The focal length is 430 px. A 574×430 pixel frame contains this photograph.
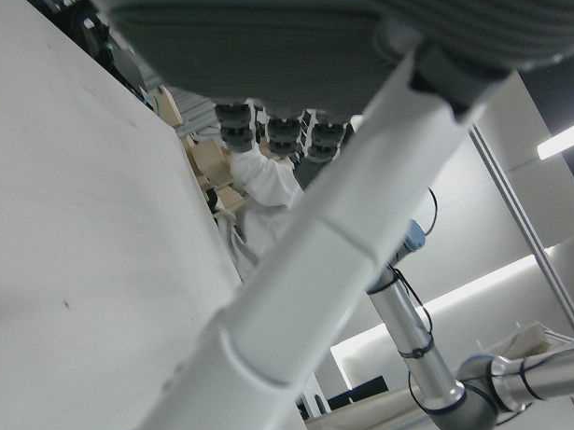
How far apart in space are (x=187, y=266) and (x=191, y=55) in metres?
0.854

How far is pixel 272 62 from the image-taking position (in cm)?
8.4

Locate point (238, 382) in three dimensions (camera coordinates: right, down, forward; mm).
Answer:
(-8, 29, 74)

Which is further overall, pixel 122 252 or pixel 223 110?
pixel 122 252

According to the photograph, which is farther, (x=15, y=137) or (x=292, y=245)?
(x=15, y=137)

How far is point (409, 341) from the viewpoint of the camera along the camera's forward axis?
81.1 cm

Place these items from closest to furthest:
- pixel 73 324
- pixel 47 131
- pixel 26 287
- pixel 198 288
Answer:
pixel 26 287, pixel 73 324, pixel 47 131, pixel 198 288

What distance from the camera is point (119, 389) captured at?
1.603ft

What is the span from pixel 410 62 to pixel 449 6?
0.017 meters

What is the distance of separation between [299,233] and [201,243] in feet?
3.480

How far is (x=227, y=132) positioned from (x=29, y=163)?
1.402 feet

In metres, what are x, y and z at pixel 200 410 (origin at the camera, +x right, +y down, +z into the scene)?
(-0.015, 0.033, 0.073)

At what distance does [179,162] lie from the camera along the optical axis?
51.14 inches

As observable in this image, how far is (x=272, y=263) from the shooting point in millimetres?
79

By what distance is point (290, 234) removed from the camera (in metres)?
0.080

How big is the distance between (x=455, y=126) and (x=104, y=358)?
0.504m

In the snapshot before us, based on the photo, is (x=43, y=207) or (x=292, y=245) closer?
(x=292, y=245)

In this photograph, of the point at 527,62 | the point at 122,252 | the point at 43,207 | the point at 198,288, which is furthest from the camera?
the point at 198,288

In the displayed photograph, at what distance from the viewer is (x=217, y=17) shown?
7.7cm

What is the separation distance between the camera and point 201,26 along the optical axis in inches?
3.09

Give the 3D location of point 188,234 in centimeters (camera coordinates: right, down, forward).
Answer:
(-23.6, 4.7, 103.1)

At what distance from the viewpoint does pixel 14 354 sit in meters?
0.367

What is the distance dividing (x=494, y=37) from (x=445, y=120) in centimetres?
1.7
